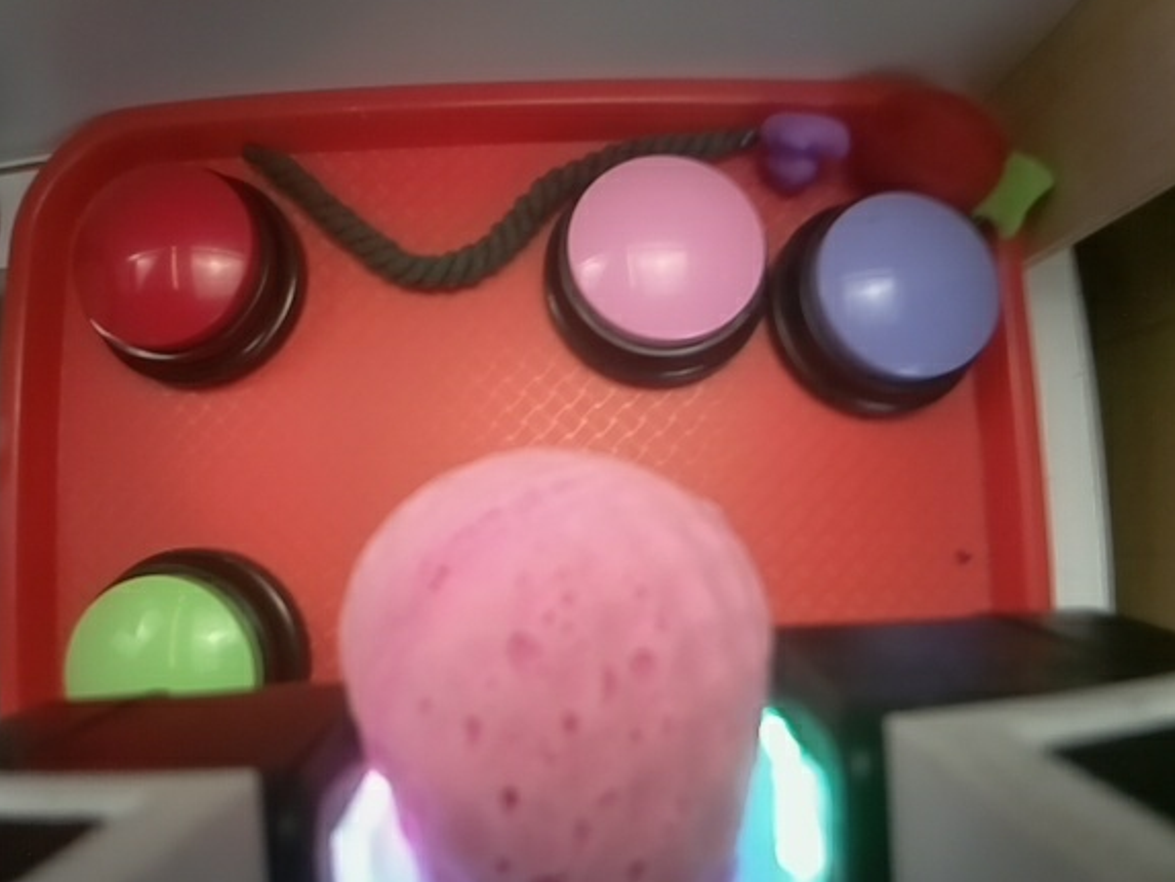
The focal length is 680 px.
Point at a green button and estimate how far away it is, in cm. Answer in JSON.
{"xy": [160, 632], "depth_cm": 22.4}
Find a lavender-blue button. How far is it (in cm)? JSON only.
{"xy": [903, 271], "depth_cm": 23.5}
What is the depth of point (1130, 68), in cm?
18.9
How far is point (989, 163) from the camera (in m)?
0.24
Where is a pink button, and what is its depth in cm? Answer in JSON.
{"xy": [667, 236], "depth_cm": 23.4}
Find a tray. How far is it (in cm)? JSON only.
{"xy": [872, 519], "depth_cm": 26.3}
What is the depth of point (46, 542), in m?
0.25
